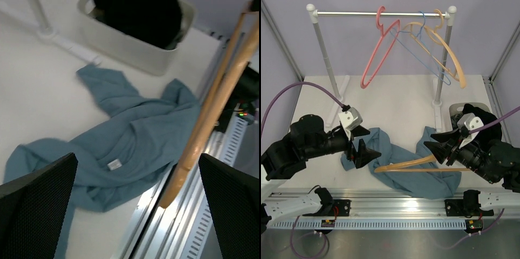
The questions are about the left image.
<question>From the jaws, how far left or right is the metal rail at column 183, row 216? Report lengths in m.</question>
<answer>0.100 to the right</answer>
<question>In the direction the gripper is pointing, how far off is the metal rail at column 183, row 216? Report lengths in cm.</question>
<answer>8.3</answer>
